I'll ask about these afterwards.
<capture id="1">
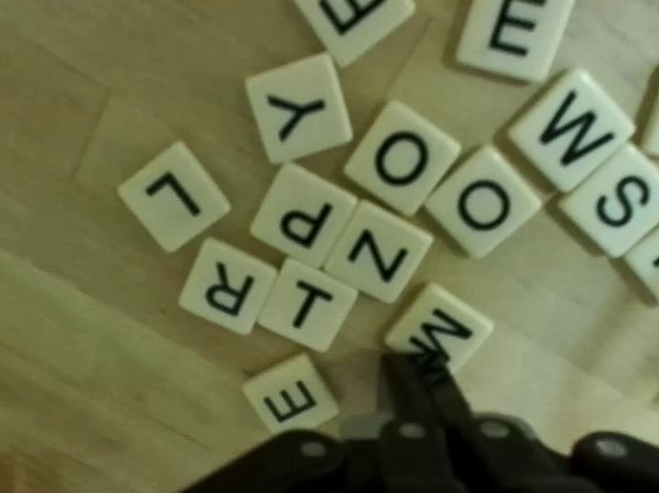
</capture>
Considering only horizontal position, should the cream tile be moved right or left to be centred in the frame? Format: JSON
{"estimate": "left"}
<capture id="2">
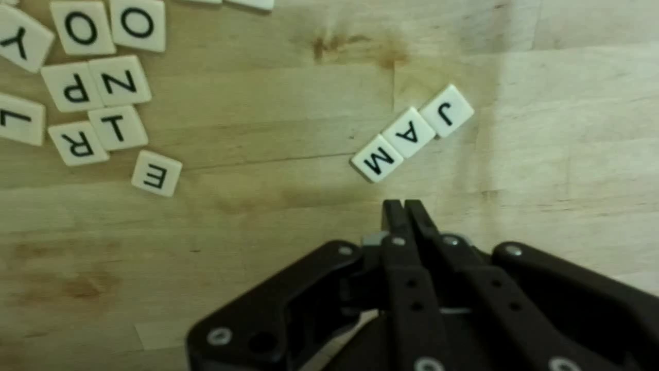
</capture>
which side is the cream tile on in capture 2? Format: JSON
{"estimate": "left"}
